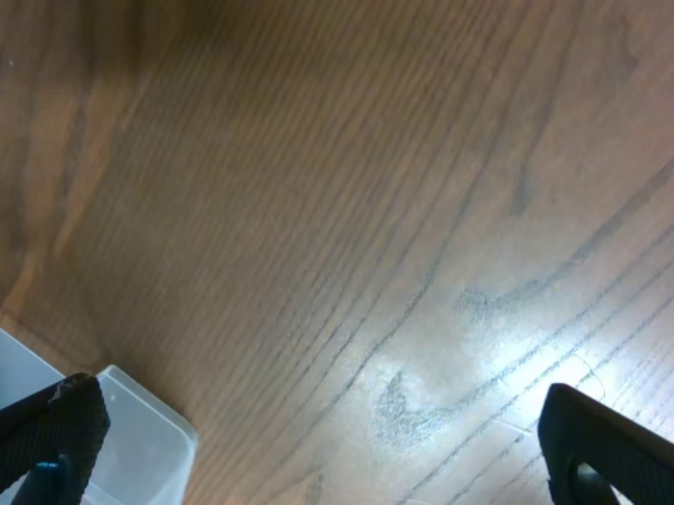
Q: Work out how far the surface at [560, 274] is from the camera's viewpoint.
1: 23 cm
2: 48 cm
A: 1: 23 cm
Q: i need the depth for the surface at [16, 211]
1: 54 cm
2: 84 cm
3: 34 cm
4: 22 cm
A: 4: 22 cm
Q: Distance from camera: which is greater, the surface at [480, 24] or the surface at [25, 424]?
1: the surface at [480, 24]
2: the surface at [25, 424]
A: 1: the surface at [480, 24]
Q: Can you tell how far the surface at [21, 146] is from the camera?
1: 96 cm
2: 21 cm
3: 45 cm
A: 2: 21 cm
